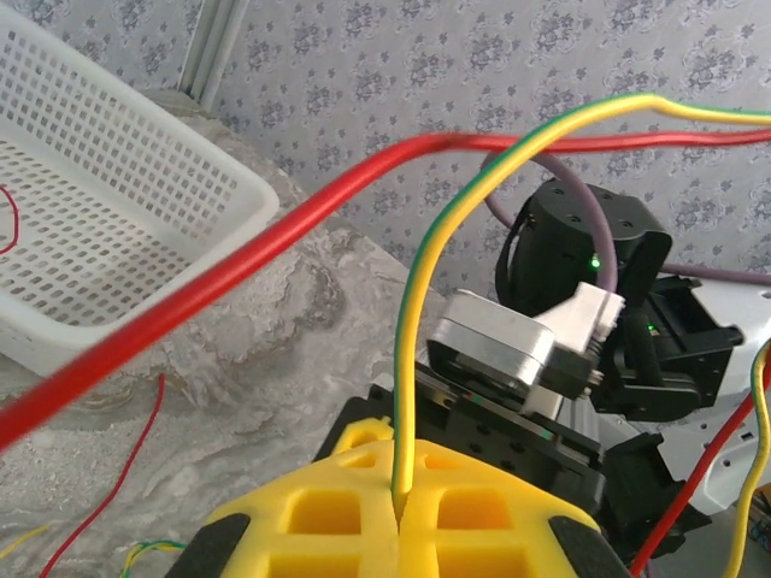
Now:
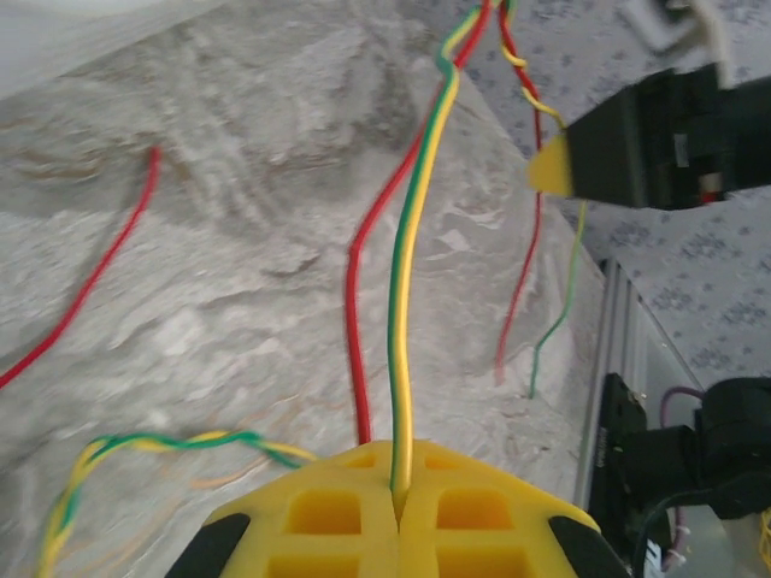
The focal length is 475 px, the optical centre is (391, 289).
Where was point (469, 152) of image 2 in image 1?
[393, 311]
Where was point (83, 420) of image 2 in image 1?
[131, 540]
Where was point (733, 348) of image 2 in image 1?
hidden
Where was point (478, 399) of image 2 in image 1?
hidden
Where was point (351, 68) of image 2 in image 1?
[290, 281]
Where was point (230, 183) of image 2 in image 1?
[210, 382]
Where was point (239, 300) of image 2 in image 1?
[220, 455]
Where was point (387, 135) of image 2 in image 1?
[321, 319]
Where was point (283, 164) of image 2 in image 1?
[244, 361]
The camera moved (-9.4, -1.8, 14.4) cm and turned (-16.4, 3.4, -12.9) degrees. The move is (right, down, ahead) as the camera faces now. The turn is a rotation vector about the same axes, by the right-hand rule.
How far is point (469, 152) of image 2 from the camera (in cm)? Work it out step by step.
In image 1: (393, 311)
Lens distortion: small
Corrected for the turn = (393, 311) rotated by (16.4, -3.4, 12.9) degrees = (375, 170)
Disparity in x = 375 − 469 = -94 px
Pixels from centre = 375 − 391 = -16 px
Depth = (focal length × move right − pixels from centre × move ahead) / disparity = (475 × (-9.4) − (-16) × 14.4) / (-94) = (-4465 − (-230.4)) / (-94) = -4234.6 / (-94) = 45.0 cm
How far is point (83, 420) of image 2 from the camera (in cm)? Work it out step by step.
In image 1: (131, 540)
Lens distortion: small
Corrected for the turn = (131, 540) rotated by (16.4, -3.4, 12.9) degrees = (84, 330)
Disparity in y = 330 − 420 = -90 px
Pixels from centre = 330 − 289 = 41 px
Depth = (focal length × move down − pixels from centre × move ahead) / disparity = (475 × (-1.8) − 41 × 14.4) / (-90) = (-855 − 590.4) / (-90) = -1445.4 / (-90) = 16.1 cm
